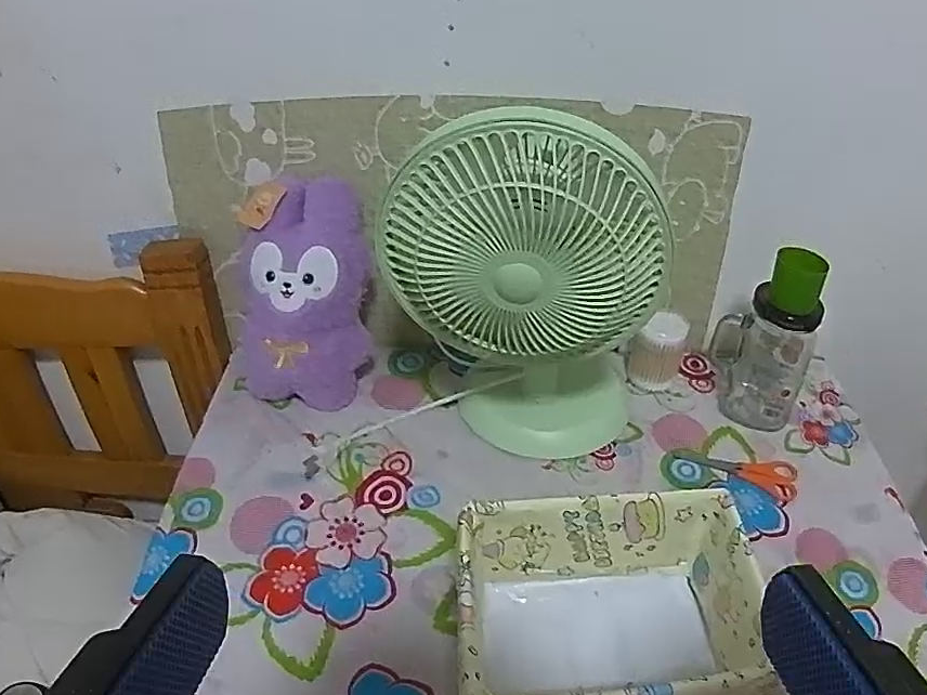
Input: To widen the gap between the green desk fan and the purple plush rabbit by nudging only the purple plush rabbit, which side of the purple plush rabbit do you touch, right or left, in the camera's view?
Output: right
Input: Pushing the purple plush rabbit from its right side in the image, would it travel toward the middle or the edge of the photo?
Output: the edge
